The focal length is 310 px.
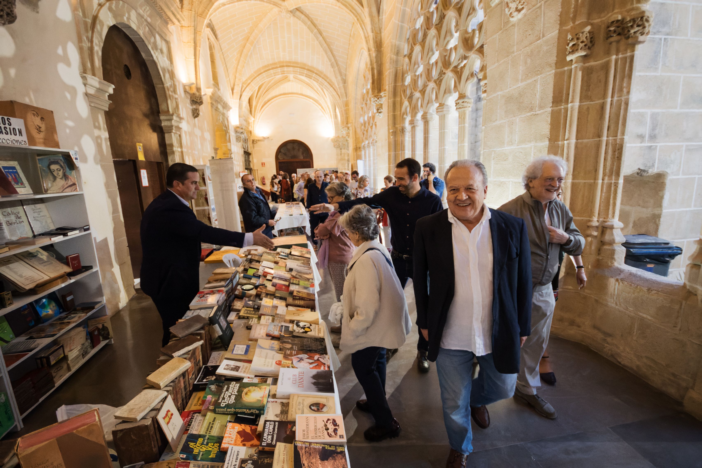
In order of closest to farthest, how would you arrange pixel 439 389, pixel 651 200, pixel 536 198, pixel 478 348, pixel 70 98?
pixel 478 348 → pixel 536 198 → pixel 439 389 → pixel 651 200 → pixel 70 98

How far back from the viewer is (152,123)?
6297 millimetres

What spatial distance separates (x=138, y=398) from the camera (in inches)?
48.4

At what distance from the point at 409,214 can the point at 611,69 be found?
2.09 m

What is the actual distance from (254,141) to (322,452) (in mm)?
23568

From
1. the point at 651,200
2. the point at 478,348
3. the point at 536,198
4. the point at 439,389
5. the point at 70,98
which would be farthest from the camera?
the point at 70,98

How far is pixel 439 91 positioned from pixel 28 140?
5.71 metres

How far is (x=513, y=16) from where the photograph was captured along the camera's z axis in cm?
321

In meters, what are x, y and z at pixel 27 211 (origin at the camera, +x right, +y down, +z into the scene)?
(-2.98, -0.21, 2.88)

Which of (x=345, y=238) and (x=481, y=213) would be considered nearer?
(x=481, y=213)

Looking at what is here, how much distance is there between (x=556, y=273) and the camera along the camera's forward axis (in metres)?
2.34

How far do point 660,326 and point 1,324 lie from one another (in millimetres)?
5218

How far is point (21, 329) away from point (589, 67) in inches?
218

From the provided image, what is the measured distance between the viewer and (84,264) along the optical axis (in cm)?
328

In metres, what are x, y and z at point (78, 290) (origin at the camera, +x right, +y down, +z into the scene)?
(-2.91, 0.60, 3.33)

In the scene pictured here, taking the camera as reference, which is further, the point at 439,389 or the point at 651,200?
the point at 651,200

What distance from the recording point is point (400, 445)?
2.10 metres

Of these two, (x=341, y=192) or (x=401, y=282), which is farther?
(x=341, y=192)

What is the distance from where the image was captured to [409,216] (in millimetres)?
2891

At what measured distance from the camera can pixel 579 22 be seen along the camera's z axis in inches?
106

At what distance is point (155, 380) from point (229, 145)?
1241 cm

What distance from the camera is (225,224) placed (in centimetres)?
521

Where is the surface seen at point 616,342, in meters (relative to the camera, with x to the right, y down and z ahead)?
(2.39, 0.98, 2.81)
